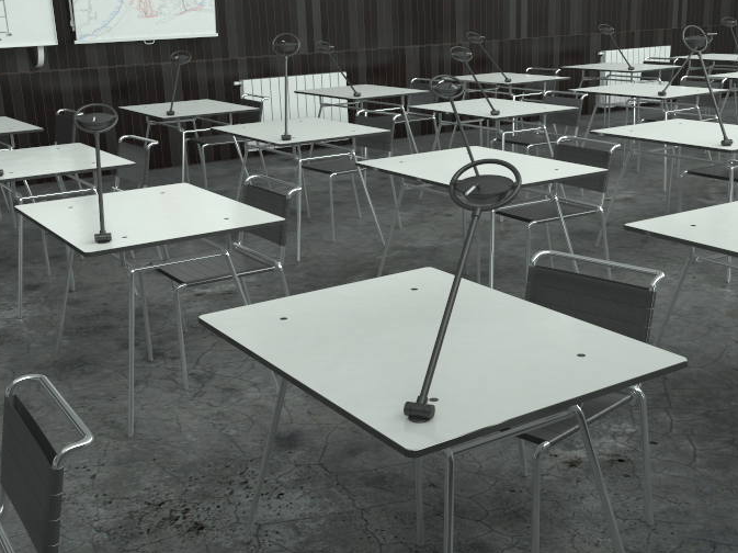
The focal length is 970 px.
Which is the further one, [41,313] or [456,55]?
[456,55]

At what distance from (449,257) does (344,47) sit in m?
4.26

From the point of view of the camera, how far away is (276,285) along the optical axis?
484 centimetres

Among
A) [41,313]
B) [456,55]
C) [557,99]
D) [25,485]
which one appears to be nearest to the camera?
[25,485]

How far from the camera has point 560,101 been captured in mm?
6602

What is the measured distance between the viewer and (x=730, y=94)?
12.1m

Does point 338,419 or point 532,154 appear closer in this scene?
point 338,419

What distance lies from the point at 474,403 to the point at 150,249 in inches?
161

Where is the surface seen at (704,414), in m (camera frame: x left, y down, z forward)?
(-1.12, 0.46, 3.26)

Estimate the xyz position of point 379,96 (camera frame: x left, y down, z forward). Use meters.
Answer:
(-0.08, -1.34, 7.17)

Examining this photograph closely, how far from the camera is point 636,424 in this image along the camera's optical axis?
10.5 ft

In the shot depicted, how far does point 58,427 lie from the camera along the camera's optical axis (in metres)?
3.33

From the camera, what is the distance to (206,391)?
11.8 feet

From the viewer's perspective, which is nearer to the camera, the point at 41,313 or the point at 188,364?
the point at 188,364

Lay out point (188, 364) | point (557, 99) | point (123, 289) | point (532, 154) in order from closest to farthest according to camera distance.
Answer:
point (188, 364) < point (123, 289) < point (557, 99) < point (532, 154)

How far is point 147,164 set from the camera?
492cm

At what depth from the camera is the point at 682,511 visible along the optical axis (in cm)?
269

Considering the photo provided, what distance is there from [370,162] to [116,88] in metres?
4.19

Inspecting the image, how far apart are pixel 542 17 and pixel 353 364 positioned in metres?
8.81

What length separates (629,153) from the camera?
5.11 meters

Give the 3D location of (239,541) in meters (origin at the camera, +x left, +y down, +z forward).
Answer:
(0.35, 0.71, 2.62)

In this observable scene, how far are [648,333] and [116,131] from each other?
634 cm

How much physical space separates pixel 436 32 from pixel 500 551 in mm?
7586
